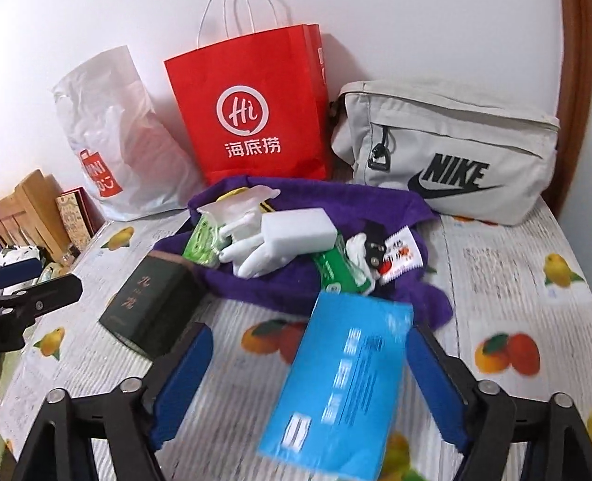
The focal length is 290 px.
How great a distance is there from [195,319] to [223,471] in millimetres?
184

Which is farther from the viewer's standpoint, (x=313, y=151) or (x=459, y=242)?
(x=313, y=151)

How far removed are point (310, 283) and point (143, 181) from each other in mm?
340

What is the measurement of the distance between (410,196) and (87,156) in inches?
21.14

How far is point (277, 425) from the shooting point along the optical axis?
178 millimetres

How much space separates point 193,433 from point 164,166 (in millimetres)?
420

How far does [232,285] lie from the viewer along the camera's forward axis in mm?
324

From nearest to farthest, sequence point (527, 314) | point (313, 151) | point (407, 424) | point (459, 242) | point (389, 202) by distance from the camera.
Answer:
point (407, 424) < point (527, 314) < point (459, 242) < point (389, 202) < point (313, 151)

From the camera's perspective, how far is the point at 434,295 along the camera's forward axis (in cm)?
27.4

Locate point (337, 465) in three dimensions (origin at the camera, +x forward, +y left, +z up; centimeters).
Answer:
(14.9, -2.6, -15.0)

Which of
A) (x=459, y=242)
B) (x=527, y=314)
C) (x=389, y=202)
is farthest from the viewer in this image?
(x=389, y=202)

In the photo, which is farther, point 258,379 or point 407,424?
point 258,379

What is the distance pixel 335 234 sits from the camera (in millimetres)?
339

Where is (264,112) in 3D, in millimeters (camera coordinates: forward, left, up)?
(404, 48, 193)

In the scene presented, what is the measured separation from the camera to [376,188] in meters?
0.406

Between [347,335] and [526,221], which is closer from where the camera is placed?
[347,335]

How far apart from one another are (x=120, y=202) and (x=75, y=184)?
1.626ft

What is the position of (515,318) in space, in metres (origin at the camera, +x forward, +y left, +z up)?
(0.249, -0.247, -0.086)

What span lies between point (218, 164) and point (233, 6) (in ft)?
0.997

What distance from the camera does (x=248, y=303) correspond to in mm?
336

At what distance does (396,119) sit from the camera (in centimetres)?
34.5

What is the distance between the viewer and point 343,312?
239mm

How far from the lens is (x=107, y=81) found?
13.01 inches
